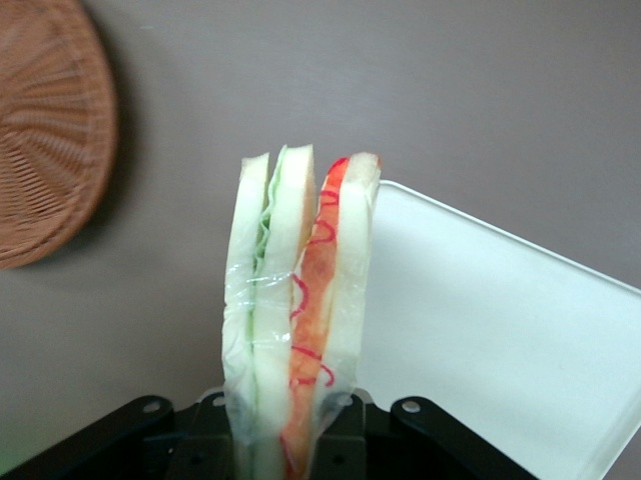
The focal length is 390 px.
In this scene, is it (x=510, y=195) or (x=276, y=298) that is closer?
(x=276, y=298)

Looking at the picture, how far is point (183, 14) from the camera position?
1.173 ft

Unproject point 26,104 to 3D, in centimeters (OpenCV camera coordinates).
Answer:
(-28.3, -13.4, 36.9)

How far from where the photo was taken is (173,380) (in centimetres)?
43.8

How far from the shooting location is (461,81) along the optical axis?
0.36 m

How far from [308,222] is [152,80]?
327 mm

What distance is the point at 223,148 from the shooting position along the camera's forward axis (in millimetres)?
381

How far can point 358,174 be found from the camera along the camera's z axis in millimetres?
128

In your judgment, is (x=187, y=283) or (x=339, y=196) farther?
(x=187, y=283)

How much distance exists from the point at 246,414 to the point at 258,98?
31.9 cm

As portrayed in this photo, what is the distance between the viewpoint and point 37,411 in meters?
0.46

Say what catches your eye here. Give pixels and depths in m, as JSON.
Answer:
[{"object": "basket", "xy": [44, 130], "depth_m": 0.372}, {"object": "sandwich", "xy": [300, 311], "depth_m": 0.119}, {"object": "tray", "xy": [501, 339], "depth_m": 0.403}]

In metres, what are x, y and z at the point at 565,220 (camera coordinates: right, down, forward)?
(0.236, -0.024, 0.376)

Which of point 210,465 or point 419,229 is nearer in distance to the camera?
point 210,465

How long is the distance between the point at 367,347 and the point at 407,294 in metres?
0.07

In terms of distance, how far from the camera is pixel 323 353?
0.12 metres

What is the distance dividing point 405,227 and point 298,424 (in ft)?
0.96

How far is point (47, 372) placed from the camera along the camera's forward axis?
44.5cm
